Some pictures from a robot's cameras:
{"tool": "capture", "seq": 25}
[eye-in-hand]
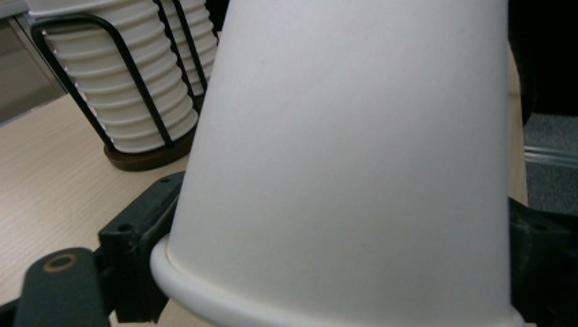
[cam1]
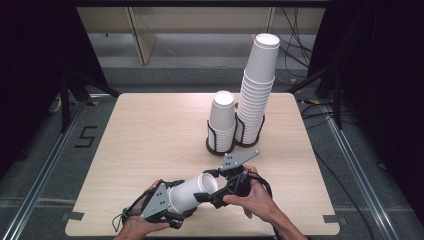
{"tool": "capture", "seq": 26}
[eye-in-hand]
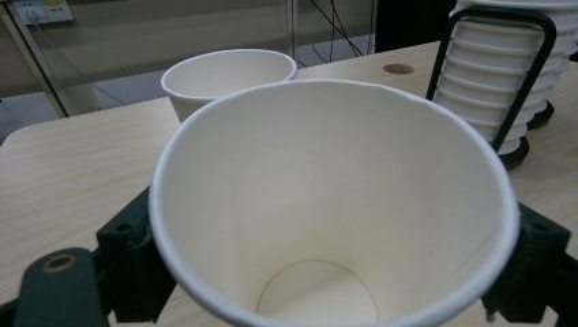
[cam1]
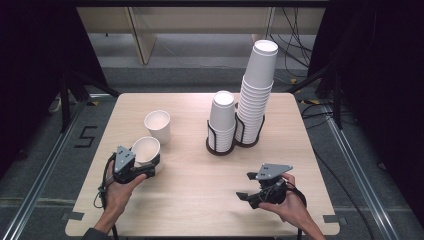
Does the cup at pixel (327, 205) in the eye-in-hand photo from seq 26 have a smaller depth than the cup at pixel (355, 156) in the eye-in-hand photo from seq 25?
nope
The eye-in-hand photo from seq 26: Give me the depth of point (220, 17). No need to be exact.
144 centimetres
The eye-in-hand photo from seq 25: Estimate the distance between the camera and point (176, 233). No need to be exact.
7 centimetres
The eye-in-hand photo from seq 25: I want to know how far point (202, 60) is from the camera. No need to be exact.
33 centimetres
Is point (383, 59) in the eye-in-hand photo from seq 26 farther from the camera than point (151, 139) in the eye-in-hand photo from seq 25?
yep
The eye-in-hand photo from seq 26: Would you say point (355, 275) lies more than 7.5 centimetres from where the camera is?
yep
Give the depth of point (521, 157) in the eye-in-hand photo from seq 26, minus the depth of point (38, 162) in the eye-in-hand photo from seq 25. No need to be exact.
-6 centimetres
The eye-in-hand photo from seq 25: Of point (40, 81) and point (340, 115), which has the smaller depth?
point (340, 115)
